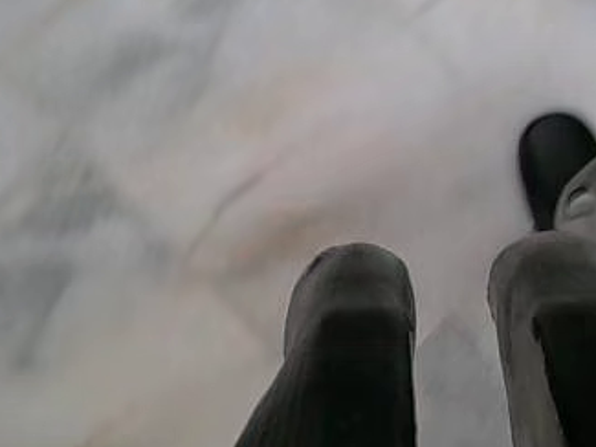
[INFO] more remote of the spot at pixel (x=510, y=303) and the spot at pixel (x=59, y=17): The spot at pixel (x=59, y=17).
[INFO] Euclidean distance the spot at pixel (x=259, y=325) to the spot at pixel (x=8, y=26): 33.6 cm.
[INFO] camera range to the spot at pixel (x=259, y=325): 65.0 cm.
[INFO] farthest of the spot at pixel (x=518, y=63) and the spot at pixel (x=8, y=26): The spot at pixel (x=8, y=26).
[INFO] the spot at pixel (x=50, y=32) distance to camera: 67.0 cm.
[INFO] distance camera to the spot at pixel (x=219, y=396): 66.5 cm.
